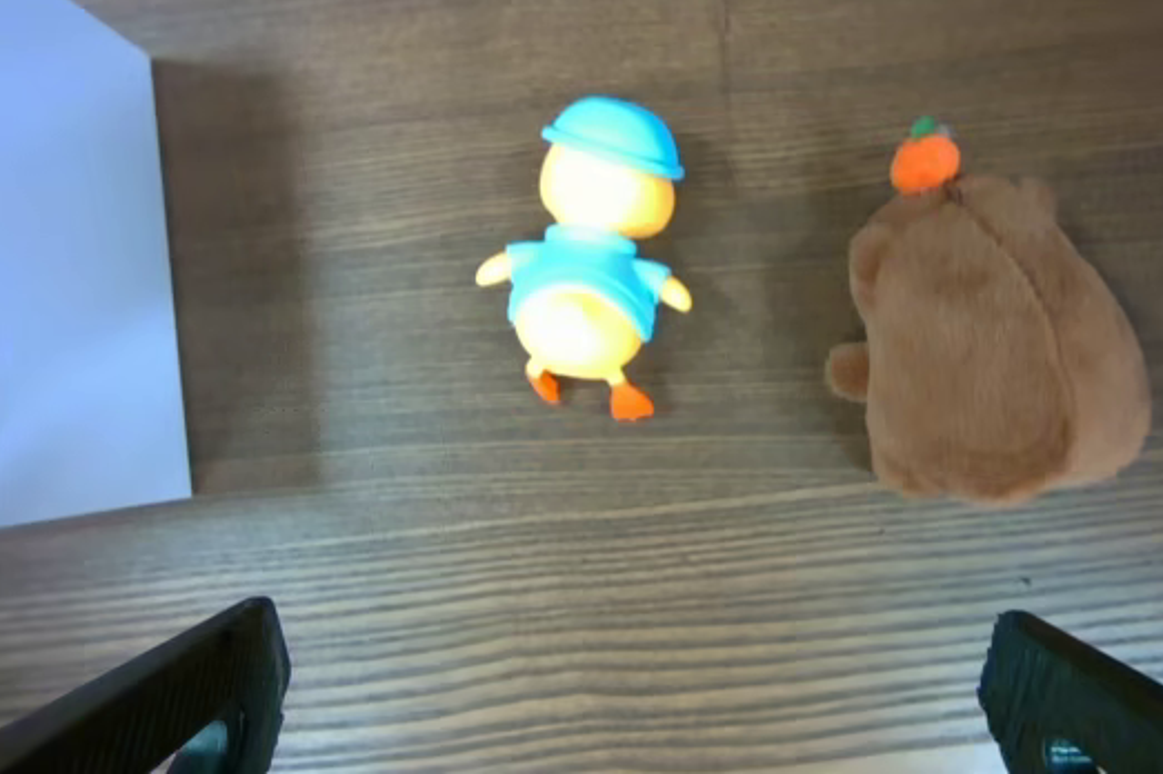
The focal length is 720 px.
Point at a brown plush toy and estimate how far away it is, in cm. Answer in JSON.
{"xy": [997, 376], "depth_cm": 20.9}
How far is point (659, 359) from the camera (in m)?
0.29
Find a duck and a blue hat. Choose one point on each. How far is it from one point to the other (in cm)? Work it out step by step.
Duck: pixel (592, 292), depth ≈ 24.7 cm
Blue hat: pixel (605, 127), depth ≈ 25.5 cm
Gap across the image ≈ 5.9 cm
Depth gap = 25.5 − 24.7 = 0.8 cm
Total distance = √(gap across the image² + depth gap²) = √(5.9² + 0.8²) = 6.0 cm
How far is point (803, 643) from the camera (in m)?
0.28
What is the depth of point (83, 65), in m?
0.27
